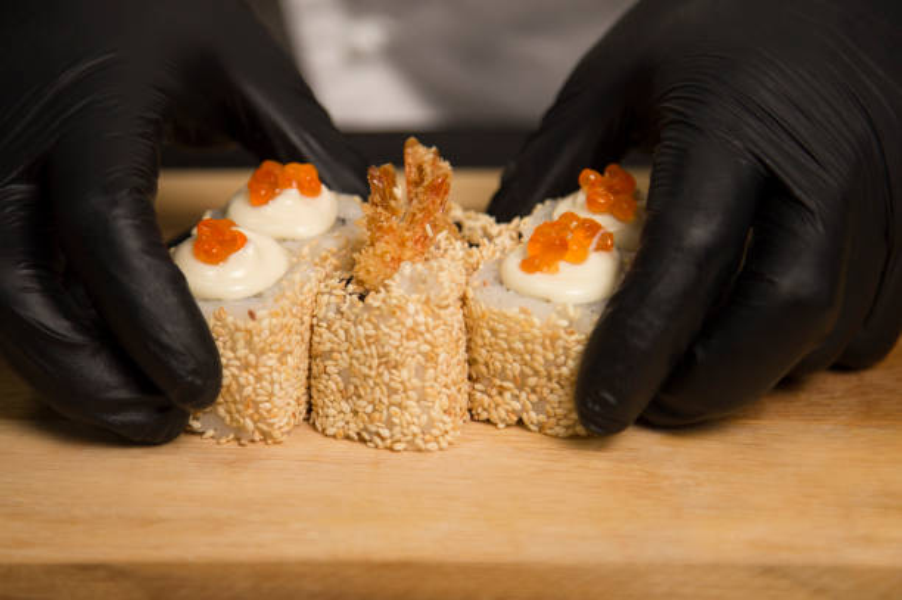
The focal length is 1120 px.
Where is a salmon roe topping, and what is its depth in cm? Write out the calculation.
Pixel: (565, 243)
Opposite edges: (521, 261), (609, 232)
Apparent size = sqrt((609 - 521)^2 + (261 - 232)^2) = 93 px
Real size: about 2.1 cm
Depth = focal length * real size / apparent size = 1120 * 2.1 / 93 = 25.3 cm
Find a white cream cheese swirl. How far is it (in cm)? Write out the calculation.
Pixel: (565, 279)
Opposite edges: (501, 279), (618, 277)
Apparent size = sqrt((618 - 501)^2 + (279 - 277)^2) = 117 px
Real size: about 2.7 cm
Depth = focal length * real size / apparent size = 1120 * 2.7 / 117 = 25.8 cm
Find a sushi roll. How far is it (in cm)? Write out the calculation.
Pixel: (397, 319)
Opposite edges: (379, 445), (417, 142)
Apparent size = sqrt((417 - 379)^2 + (445 - 142)^2) = 305 px
Real size: about 7.0 cm
Depth = focal length * real size / apparent size = 1120 * 7.0 / 305 = 25.7 cm
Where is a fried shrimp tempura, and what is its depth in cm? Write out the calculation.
Pixel: (404, 214)
Opposite edges: (370, 289), (434, 148)
Apparent size = sqrt((434 - 370)^2 + (289 - 148)^2) = 155 px
Real size: about 3.6 cm
Depth = focal length * real size / apparent size = 1120 * 3.6 / 155 = 26.0 cm
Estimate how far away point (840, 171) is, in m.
0.246
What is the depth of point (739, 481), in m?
0.246
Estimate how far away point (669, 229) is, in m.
0.239
